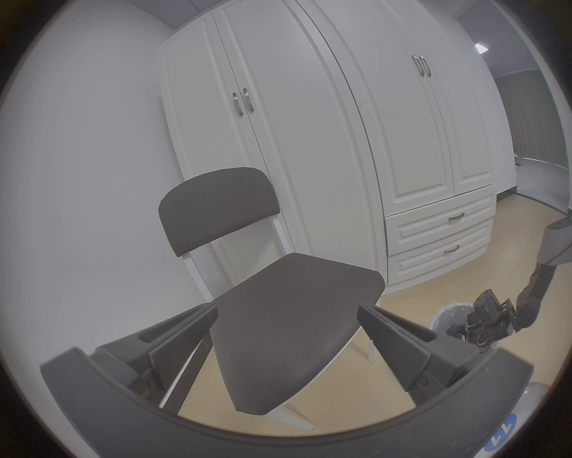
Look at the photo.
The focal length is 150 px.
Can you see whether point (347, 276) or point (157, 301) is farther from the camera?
point (157, 301)
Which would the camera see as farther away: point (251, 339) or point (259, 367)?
point (251, 339)
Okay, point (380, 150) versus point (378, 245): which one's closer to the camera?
point (380, 150)
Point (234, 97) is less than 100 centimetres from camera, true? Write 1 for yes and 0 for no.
1
